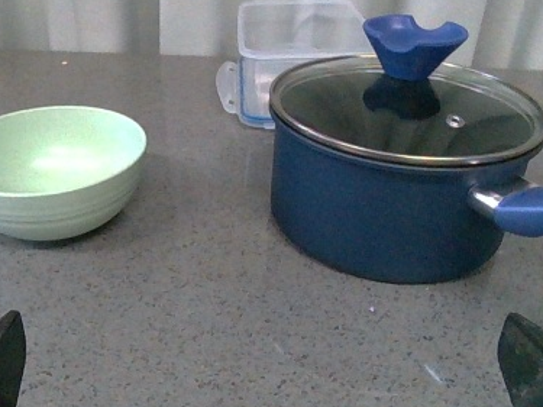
Give the depth of point [377, 68] relative to the camera. Tell me briefly.

41.5 centimetres from the camera.

Any idea how far point [87, 372] is from point [459, 102]? Tell me briefly.

roughly 27.4 centimetres

Work out whether point [459, 102] or point [87, 372] is the more distant one. Tell me briefly.

That would be point [459, 102].

Give me the depth of point [361, 81]. Tell me briefly.

I'd say 40.1 centimetres.

From the camera, how far is point [510, 378]? Tell me briefly.

10.3 centimetres or so.

What is the Euclidean distance between point [361, 81] and point [216, 231]? Tell me briefly.

It's about 14.2 centimetres.

which one closer to camera, point [216, 231] or point [497, 167]? Tell me briefly.

I'd say point [497, 167].

Any idea how far point [497, 167] is from point [510, 378]? Tell me briefly.

Close to 23.6 centimetres.

